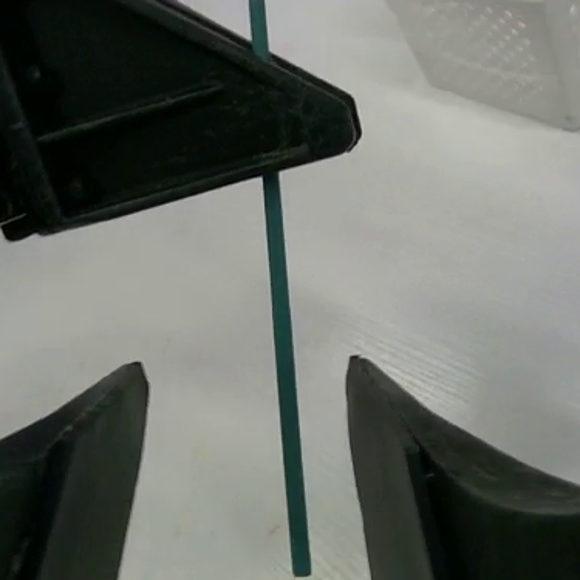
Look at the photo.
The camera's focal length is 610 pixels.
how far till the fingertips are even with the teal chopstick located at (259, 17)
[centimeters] 8.1 centimeters
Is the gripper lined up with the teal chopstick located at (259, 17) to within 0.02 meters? Nope
